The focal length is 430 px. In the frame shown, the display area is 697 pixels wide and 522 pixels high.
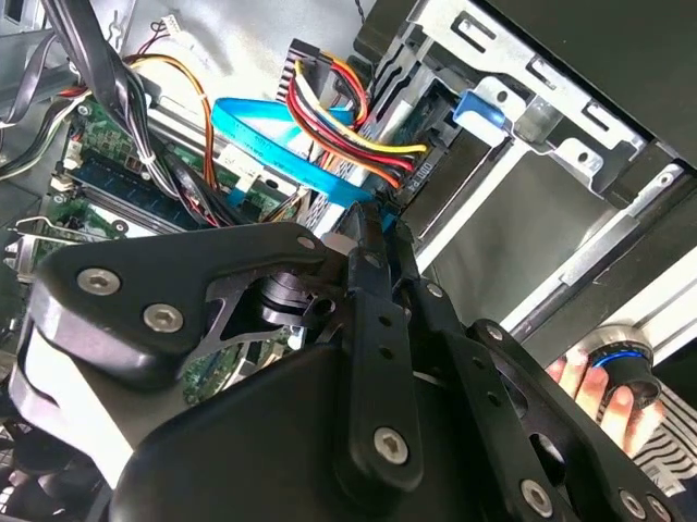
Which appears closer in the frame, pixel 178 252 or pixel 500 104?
pixel 178 252

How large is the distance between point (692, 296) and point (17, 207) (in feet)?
1.782

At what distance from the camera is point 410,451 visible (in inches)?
2.50

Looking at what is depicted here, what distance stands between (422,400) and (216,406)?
0.132 ft

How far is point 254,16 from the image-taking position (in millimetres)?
260

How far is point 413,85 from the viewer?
15.3cm

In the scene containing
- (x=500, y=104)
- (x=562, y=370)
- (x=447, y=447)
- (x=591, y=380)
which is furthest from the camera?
(x=562, y=370)

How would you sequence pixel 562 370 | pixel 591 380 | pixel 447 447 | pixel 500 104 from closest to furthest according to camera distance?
pixel 447 447 < pixel 500 104 < pixel 591 380 < pixel 562 370

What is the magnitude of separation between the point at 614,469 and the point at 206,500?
0.078 meters

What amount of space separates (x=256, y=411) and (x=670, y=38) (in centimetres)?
13.2

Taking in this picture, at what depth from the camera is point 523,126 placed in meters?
0.146

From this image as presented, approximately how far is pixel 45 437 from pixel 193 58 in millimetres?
296

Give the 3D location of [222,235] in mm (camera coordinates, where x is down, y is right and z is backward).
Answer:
(-5, -28, -96)

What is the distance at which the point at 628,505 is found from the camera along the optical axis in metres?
0.077

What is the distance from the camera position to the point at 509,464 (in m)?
0.069

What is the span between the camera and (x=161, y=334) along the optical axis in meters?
0.067

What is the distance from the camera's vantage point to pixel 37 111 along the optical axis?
11.09 inches

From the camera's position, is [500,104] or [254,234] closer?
[254,234]

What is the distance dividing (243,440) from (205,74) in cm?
27.0

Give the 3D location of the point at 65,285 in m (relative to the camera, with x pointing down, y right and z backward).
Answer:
(0.004, -0.043, -0.066)

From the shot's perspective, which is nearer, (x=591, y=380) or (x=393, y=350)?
(x=393, y=350)

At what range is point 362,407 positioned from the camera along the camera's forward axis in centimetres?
6.7

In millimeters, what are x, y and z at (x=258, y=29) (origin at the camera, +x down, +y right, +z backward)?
(-141, -54, -264)
